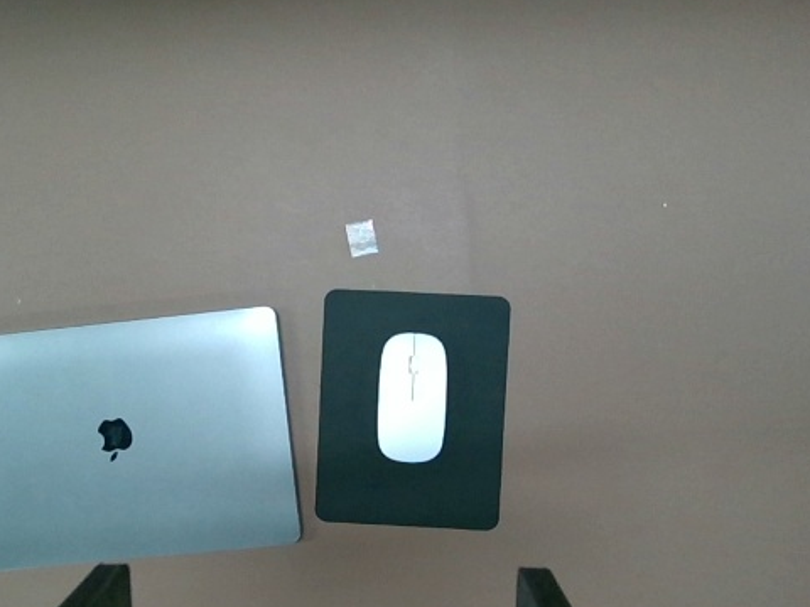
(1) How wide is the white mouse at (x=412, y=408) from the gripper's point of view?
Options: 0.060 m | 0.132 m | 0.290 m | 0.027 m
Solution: 0.060 m
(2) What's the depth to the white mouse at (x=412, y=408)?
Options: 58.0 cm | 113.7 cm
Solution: 58.0 cm
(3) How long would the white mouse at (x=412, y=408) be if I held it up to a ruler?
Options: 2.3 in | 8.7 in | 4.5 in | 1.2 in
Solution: 4.5 in
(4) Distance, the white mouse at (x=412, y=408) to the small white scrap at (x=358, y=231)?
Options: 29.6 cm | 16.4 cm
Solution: 16.4 cm
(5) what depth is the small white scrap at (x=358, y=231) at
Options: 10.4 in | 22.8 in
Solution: 22.8 in
